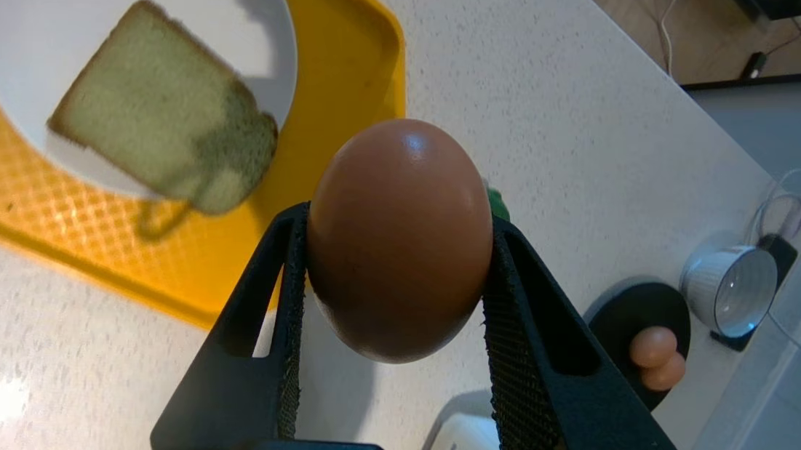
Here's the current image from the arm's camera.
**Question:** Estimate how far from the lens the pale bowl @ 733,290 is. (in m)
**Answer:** ~0.601 metres

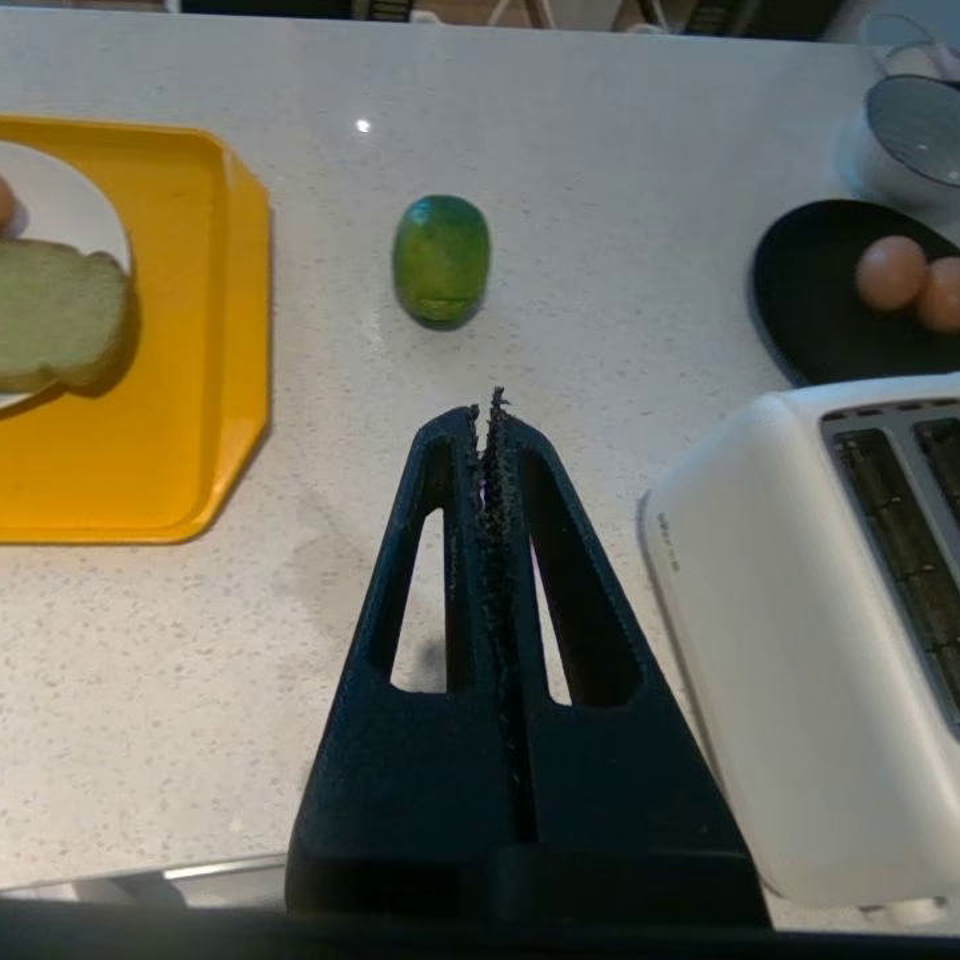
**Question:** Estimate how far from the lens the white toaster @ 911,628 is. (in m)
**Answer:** ~0.340 metres

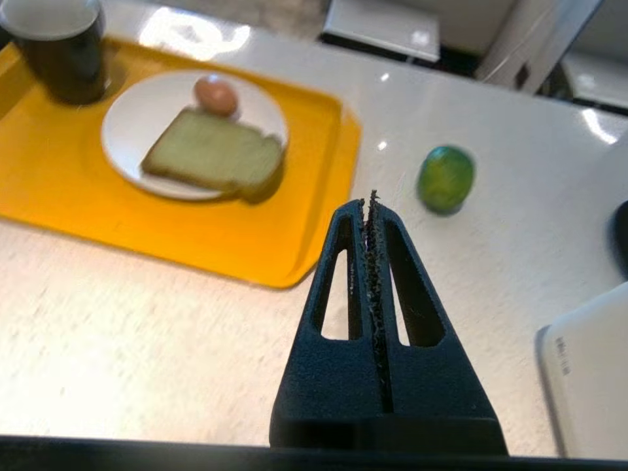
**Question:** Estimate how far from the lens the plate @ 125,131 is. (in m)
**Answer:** ~0.466 metres

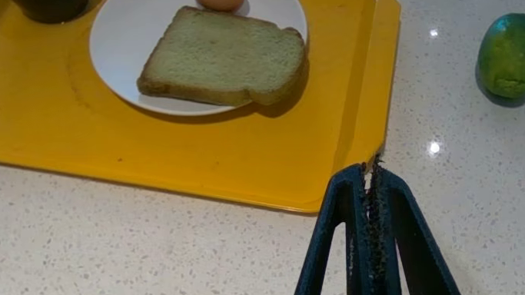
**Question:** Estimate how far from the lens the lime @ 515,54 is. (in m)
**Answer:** ~0.420 metres

